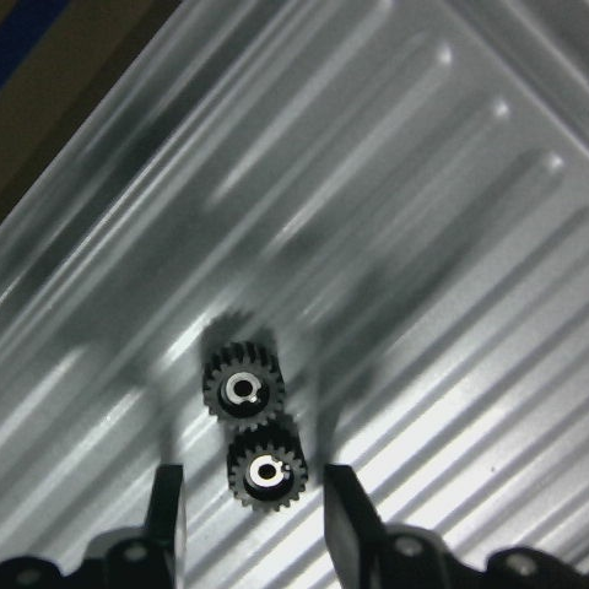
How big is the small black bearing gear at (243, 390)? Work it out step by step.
Physical size ≈ 2.2 cm
Opposite edges: (243, 342), (243, 428)
Size in the image = 428 - 342 = 86 px
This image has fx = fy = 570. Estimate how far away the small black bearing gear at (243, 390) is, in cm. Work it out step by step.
Depth = focal length × physical size / size in the image = 570 × 2.2 / 86 = 14.6 cm
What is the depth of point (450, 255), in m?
0.146
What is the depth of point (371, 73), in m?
0.138
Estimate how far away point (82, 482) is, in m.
0.166
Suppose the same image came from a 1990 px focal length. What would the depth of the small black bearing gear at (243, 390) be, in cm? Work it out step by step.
Depth = focal length × physical size / size in the image = 1990 × 2.2 / 86 = 50.9 cm
